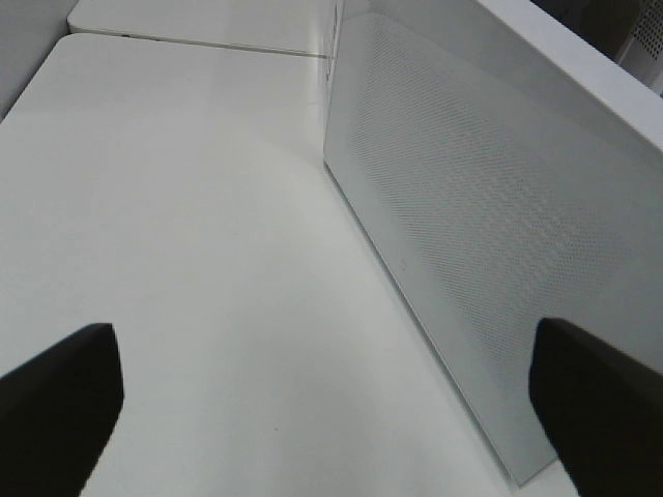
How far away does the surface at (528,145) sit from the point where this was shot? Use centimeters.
approx. 26.2 centimeters
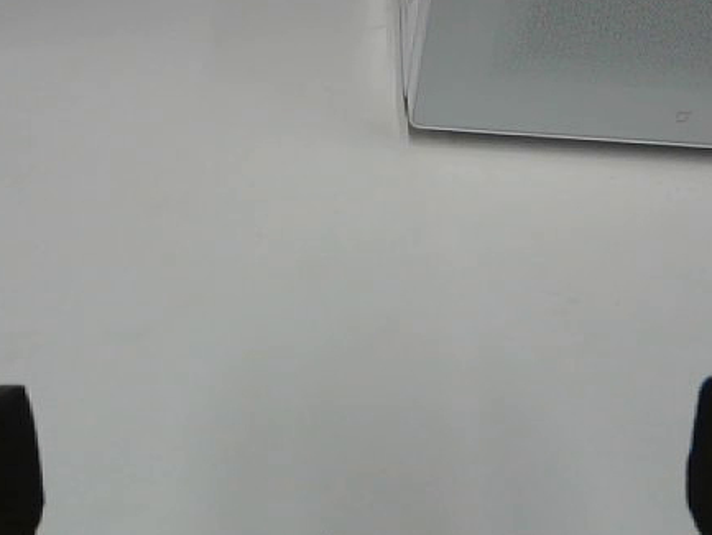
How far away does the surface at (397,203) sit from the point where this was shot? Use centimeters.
approx. 47.9 centimeters
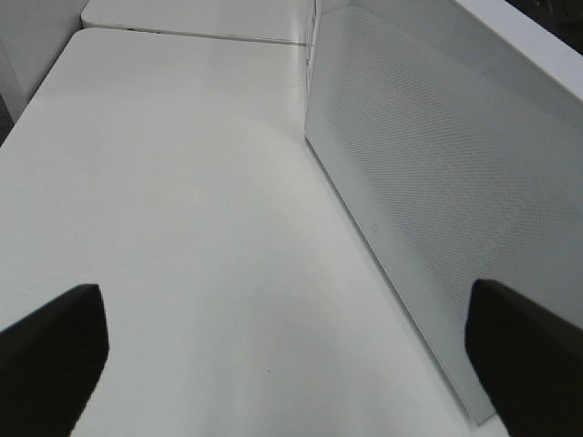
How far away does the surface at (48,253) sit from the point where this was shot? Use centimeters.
approx. 40.4 centimeters
